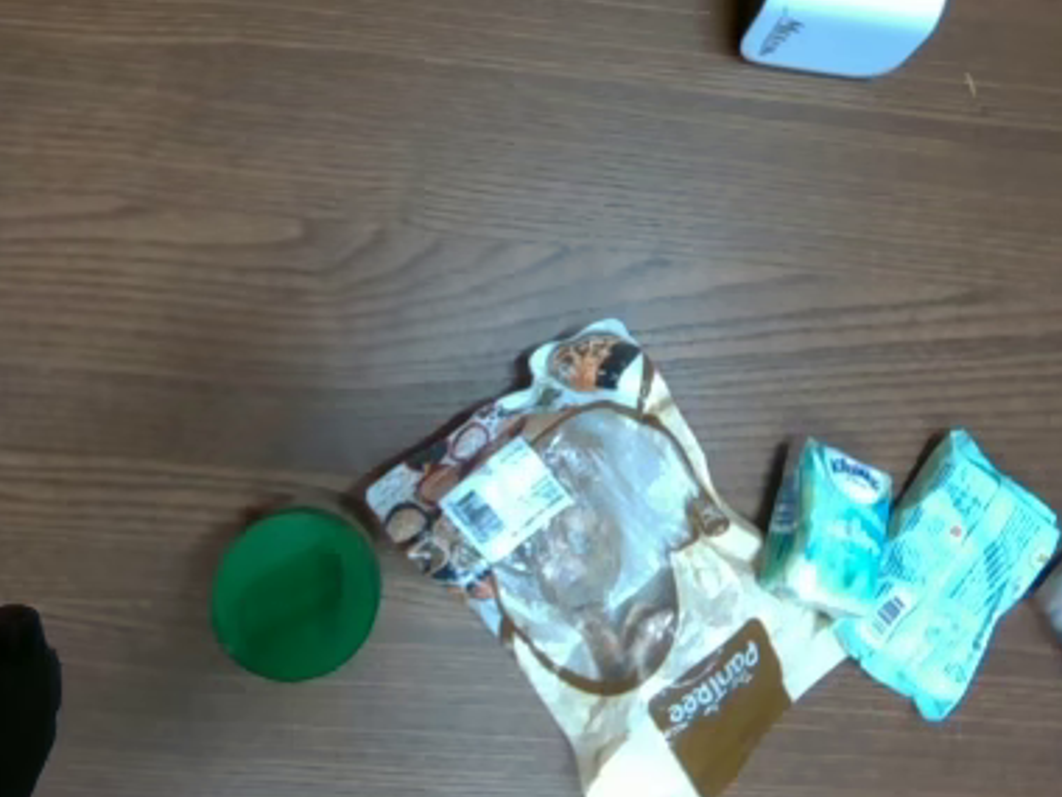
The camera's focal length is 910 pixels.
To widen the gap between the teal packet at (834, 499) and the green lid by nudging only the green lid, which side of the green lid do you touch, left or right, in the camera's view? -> Right
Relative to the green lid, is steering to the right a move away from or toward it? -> Away from
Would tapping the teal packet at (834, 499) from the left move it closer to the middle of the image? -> No
